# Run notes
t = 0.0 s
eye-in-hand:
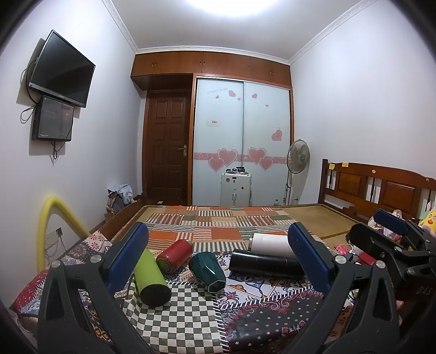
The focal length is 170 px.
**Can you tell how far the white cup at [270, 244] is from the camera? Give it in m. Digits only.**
0.4

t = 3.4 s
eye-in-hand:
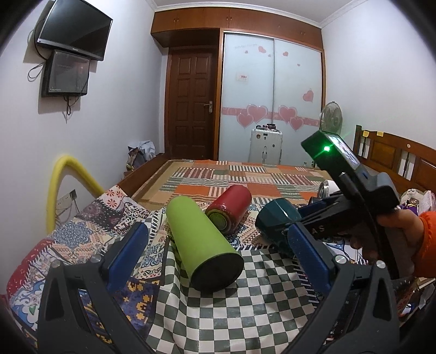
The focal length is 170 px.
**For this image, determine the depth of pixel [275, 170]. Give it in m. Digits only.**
1.3

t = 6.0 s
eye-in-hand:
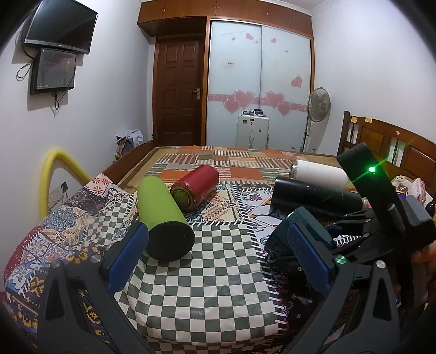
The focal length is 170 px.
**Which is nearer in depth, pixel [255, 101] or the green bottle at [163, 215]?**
green bottle at [163, 215]

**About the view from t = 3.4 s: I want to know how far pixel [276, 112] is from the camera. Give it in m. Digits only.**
2.1

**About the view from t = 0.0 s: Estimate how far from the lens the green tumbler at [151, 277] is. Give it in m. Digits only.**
0.3

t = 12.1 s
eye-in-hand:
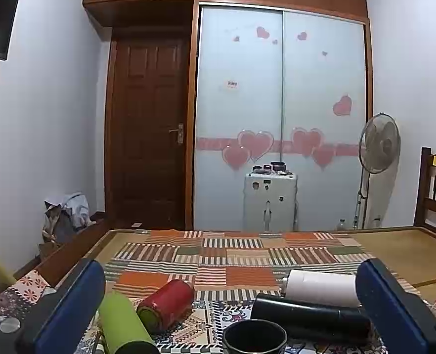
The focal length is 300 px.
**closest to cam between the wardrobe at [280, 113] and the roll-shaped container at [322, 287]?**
roll-shaped container

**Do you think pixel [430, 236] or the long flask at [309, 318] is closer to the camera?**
long flask at [309, 318]

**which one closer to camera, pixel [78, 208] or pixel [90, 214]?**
pixel [78, 208]

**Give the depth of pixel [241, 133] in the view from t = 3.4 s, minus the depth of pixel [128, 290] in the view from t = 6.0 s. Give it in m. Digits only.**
2.0

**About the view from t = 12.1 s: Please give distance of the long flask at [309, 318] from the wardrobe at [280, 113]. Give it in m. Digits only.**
2.1

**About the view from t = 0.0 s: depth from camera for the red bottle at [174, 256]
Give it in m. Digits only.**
0.4

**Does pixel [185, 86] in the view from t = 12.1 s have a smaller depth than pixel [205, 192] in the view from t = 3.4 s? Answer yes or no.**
no

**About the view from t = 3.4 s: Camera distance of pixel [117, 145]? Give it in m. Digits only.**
1.5

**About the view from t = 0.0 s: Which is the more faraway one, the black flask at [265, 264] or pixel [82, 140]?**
pixel [82, 140]

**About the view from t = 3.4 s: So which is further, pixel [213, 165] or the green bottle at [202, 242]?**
pixel [213, 165]

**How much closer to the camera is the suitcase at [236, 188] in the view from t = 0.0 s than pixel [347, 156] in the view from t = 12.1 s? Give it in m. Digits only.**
0.4

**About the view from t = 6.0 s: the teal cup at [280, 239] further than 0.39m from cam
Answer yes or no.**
no

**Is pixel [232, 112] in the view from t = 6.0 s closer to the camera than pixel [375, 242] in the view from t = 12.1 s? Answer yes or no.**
no

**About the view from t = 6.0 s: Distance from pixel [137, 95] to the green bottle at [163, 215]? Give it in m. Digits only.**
2.5

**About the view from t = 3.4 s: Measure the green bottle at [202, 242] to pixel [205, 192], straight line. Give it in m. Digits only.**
0.7

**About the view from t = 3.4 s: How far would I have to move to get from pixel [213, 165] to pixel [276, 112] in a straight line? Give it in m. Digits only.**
1.3

